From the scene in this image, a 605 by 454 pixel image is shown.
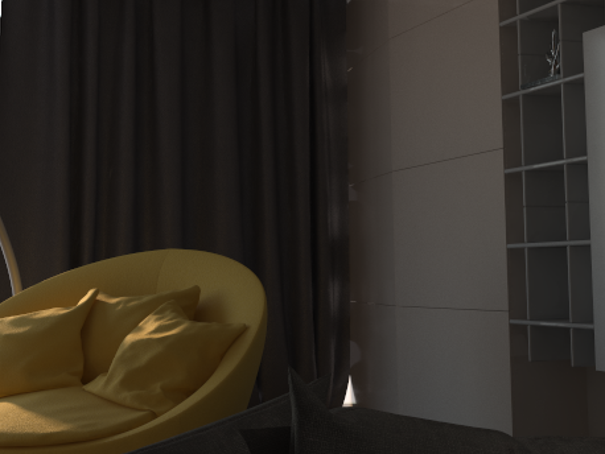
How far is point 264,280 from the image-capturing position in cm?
683

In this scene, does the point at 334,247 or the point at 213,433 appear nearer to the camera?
the point at 213,433

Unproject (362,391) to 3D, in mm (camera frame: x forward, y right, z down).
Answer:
(6765, 351, 948)

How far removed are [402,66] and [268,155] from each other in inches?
47.6

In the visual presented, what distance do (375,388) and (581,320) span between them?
217 centimetres

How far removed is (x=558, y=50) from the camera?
4.60m

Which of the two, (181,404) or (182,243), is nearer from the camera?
(181,404)

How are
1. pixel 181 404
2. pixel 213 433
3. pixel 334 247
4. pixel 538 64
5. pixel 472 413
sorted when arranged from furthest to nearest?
pixel 334 247 > pixel 472 413 > pixel 538 64 > pixel 181 404 > pixel 213 433

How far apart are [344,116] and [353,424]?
607 cm

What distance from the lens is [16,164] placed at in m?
6.25

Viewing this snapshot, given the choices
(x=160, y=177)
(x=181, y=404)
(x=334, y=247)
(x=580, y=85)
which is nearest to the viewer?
(x=181, y=404)

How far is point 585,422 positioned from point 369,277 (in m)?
1.86

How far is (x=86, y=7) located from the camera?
21.0 ft

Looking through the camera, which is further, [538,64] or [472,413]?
[472,413]

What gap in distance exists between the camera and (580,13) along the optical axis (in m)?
4.51

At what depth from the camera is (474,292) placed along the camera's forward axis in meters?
5.18

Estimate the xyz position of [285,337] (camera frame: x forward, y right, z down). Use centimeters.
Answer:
(691, -9, 65)

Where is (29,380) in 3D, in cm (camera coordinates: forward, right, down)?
(461, -104, 59)

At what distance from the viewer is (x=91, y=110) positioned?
637cm

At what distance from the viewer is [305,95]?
687 cm

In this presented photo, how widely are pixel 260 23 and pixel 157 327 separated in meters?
2.79

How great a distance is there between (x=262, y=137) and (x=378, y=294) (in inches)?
46.5

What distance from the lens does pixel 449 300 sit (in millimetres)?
5415
